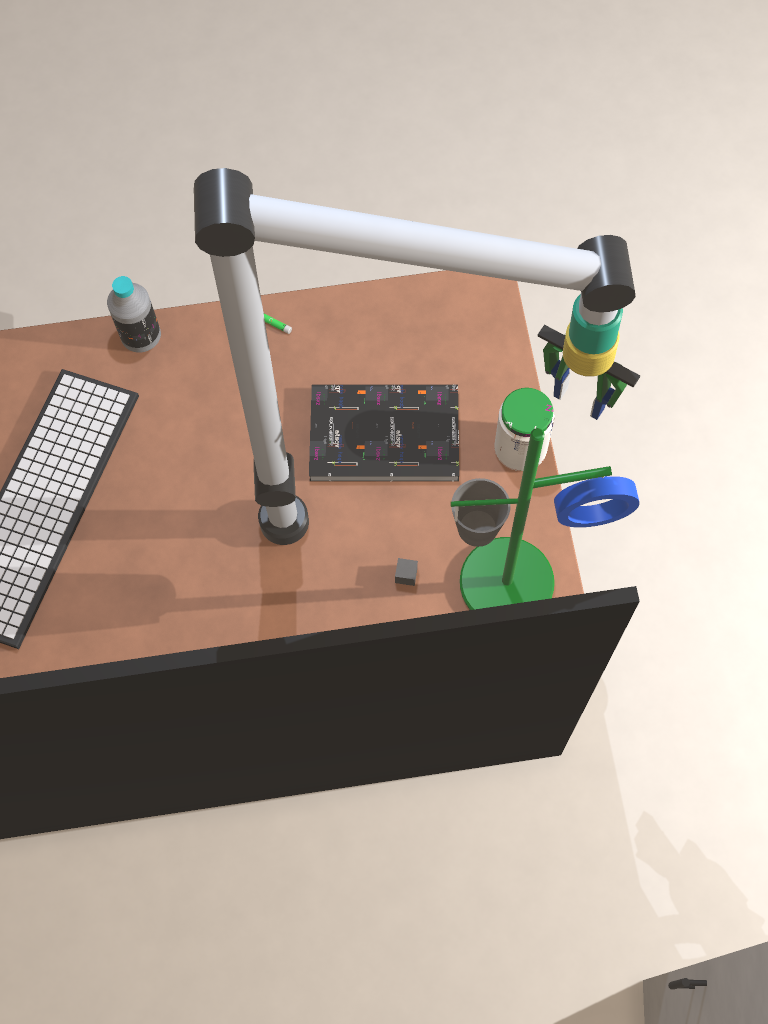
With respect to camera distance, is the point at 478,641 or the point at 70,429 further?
the point at 70,429

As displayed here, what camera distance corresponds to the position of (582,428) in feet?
8.945

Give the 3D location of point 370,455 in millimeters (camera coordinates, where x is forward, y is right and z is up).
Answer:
(2007, -20, 85)

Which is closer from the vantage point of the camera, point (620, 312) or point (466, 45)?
point (620, 312)

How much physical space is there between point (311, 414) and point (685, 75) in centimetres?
155.9

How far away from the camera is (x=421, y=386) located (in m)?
2.050

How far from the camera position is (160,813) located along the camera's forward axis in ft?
7.967

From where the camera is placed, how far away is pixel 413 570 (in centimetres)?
192.8

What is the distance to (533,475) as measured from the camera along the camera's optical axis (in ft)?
5.140

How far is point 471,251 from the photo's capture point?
1331mm

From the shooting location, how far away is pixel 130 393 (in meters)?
2.061

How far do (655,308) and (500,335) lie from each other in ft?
2.753

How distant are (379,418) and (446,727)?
0.505 metres

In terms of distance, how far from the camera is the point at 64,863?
2.415m

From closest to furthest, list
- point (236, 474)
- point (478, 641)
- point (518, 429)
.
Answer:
point (478, 641) < point (518, 429) < point (236, 474)

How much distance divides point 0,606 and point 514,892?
3.480 feet

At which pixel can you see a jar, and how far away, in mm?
(519, 425), 1899 mm

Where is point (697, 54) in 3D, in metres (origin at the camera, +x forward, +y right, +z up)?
(3.082, 0.727, 1.060)
